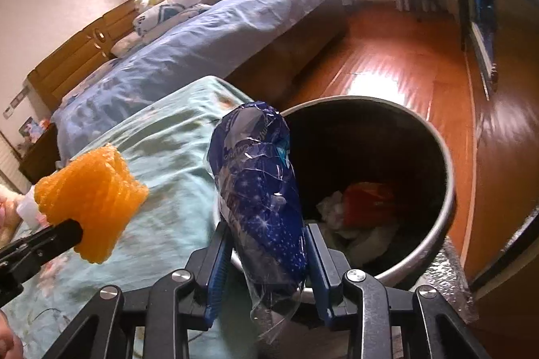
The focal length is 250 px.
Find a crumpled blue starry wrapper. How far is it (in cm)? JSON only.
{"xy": [260, 187], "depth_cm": 10.8}
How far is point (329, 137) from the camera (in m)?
0.272
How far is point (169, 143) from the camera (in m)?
0.279
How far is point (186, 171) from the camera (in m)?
0.226
